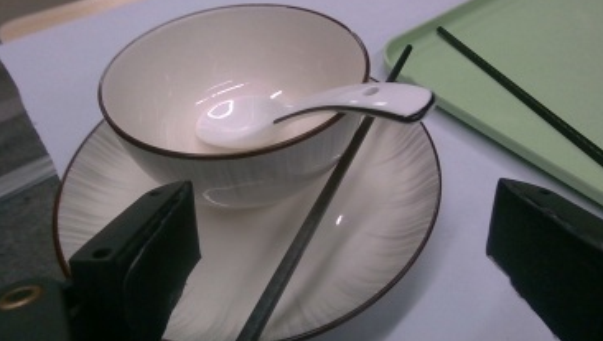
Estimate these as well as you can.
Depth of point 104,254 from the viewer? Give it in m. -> 0.064
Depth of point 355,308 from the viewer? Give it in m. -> 0.129
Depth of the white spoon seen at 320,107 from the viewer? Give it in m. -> 0.136
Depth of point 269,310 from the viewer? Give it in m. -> 0.147
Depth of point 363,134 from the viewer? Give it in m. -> 0.209
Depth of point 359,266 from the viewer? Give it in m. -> 0.160
